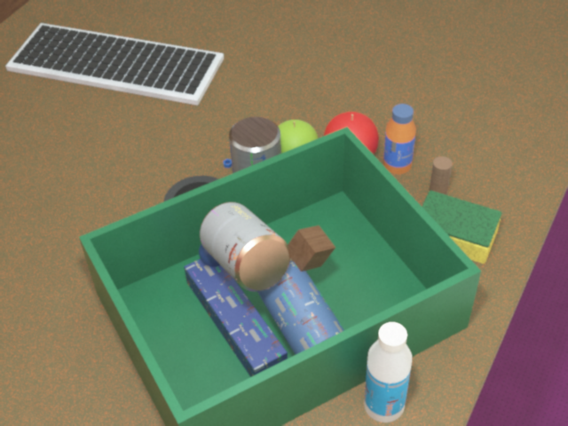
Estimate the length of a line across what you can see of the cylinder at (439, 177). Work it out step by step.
Physical span ≈ 5.4 cm
Edges: (437, 192), (443, 157)
Span in pixels = √((443 - 437)² + (192 - 157)²) = 36 px
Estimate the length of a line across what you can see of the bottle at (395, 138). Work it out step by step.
Physical span ≈ 4.2 cm
Edges: (385, 137), (413, 140)
Span in pixels = √((413 - 385)² + (140 - 137)²) = 28 px
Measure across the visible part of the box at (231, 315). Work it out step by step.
Physical span ≈ 5.4 cm
Edges: (216, 326), (250, 302)
Span in pixels = √((250 - 216)² + (326 - 302)²) = 42 px
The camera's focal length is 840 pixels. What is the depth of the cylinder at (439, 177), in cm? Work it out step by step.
Distance = focal length × physical span / span in pixels = 840 × 5.4 / 36 = 126.0 cm
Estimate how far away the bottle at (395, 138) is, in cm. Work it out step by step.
Distance = focal length × physical span / span in pixels = 840 × 4.2 / 28 = 126.0 cm
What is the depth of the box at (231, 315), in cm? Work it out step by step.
Distance = focal length × physical span / span in pixels = 840 × 5.4 / 42 = 108.0 cm
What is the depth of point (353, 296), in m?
1.137
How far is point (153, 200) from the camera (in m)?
1.270
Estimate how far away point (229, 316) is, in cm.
107.5
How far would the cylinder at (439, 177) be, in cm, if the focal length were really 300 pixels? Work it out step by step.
Distance = focal length × physical span / span in pixels = 300 × 5.4 / 36 = 45.0 cm
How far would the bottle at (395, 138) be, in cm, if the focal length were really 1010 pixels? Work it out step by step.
Distance = focal length × physical span / span in pixels = 1010 × 4.2 / 28 = 151.5 cm
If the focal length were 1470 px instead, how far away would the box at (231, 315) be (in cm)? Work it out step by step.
Distance = focal length × physical span / span in pixels = 1470 × 5.4 / 42 = 189.0 cm
